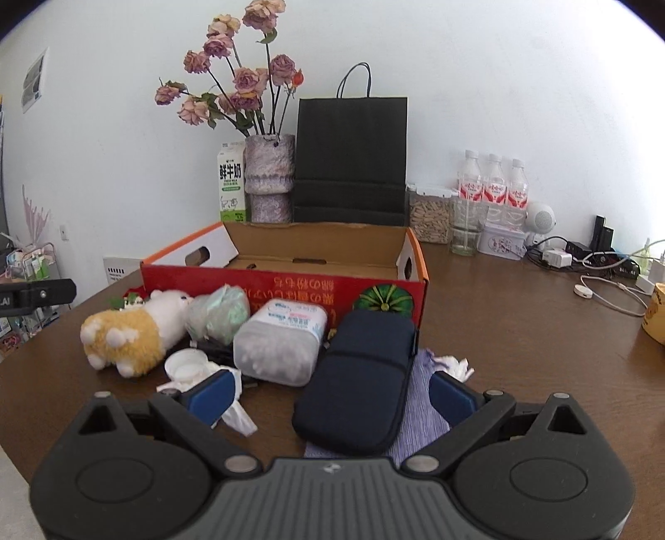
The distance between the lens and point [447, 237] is 64.9 cm.
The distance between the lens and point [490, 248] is 60.1 cm.
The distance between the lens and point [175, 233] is 94.8 cm.
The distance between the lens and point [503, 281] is 47.0 cm.
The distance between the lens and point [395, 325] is 26.1 cm.
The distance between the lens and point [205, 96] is 57.4 cm.
